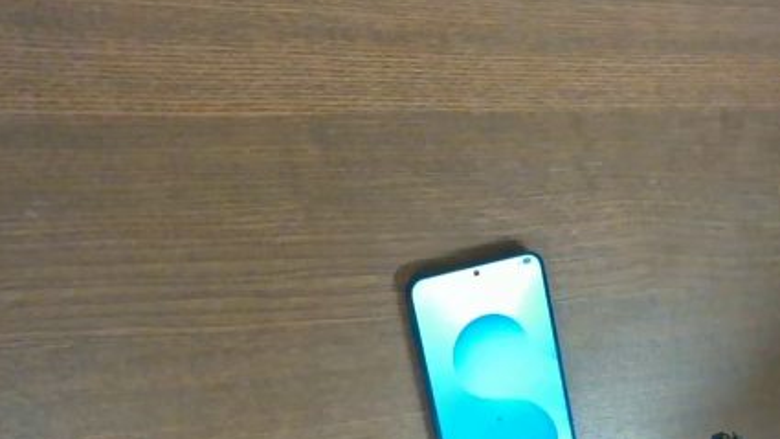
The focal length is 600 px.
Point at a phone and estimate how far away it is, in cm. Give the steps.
Location: (481, 303)
Endpoints: (436, 419), (565, 391)
Apparent size = √((565 - 436)² + (419 - 391)²) = 132 px
Physical size ≈ 7.3 cm
Distance = focal length × physical size / apparent size = 600 × 7.3 / 132 = 33.2 cm
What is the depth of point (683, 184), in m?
0.35
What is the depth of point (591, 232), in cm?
33.4
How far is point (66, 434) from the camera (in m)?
0.27
